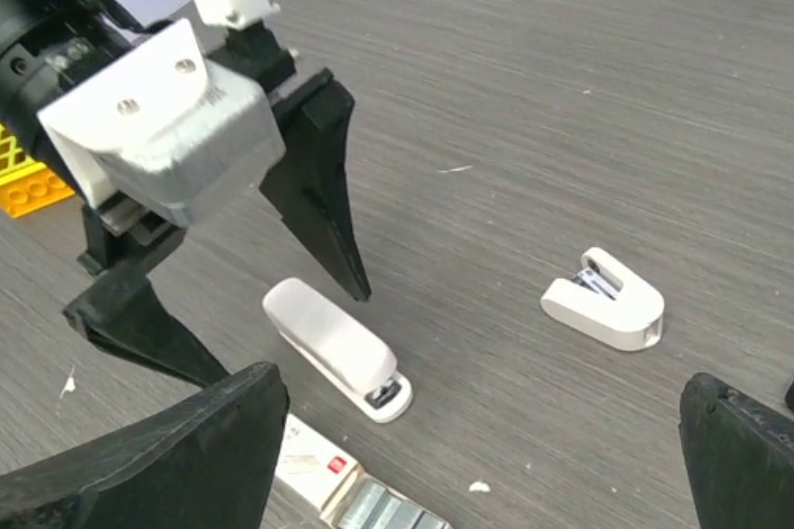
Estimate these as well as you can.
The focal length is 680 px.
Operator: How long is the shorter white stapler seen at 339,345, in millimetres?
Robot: 104
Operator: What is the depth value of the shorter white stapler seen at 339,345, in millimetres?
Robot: 357
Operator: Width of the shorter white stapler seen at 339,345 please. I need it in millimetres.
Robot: 33
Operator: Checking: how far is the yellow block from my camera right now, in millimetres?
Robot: 532
